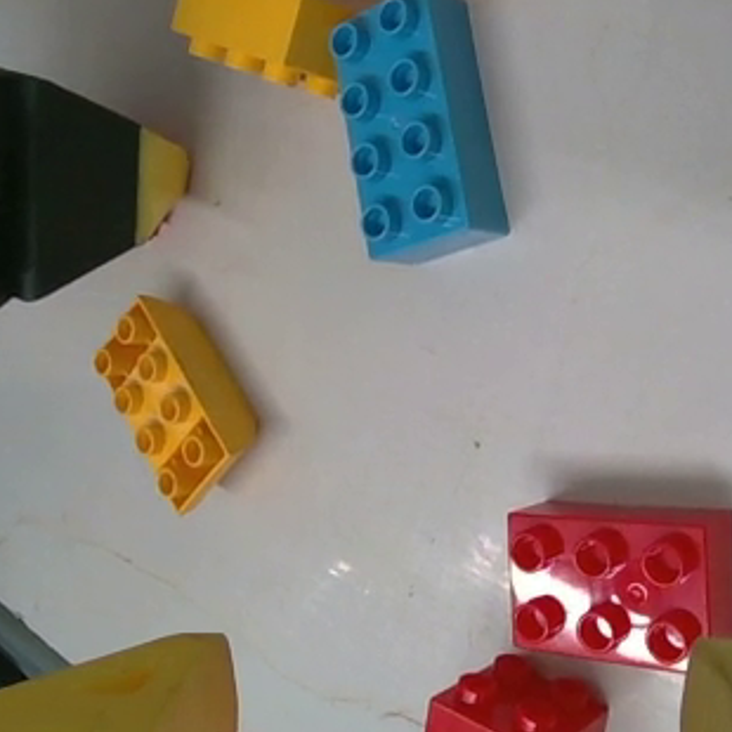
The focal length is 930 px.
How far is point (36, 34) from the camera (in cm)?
35.6
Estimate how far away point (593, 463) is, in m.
0.22
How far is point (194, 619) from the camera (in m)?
0.31
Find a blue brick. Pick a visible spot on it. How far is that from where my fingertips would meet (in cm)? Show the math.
Where the fingertips would meet: pixel (459, 681), depth ~ 9.4 cm
Blue brick: pixel (407, 55), depth ~ 22.8 cm
Ahead = object depth - fingertip depth = 22.8 - 9.4 = 13.4 cm
Right of the fingertips ~ -1.1 cm
Down from the fingertips ~ -10.6 cm
Total distance = sqrt(ahead**2 + right**2 + down**2) = sqrt(13.4**2 + (-1.1)**2 + (-10.6)**2) = 17.1 cm
